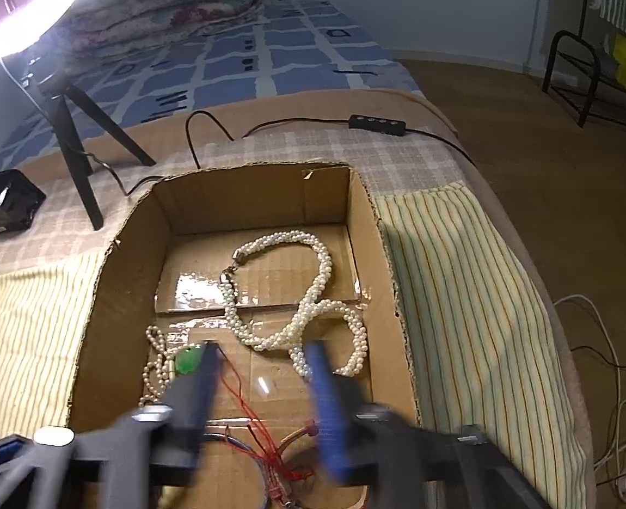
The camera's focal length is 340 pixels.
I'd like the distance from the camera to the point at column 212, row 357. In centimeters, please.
10.6cm.

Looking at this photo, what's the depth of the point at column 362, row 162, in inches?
13.5in.

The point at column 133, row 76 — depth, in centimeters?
65.7cm.

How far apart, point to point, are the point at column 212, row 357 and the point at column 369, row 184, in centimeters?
25.4cm.

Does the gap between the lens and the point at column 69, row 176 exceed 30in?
No.

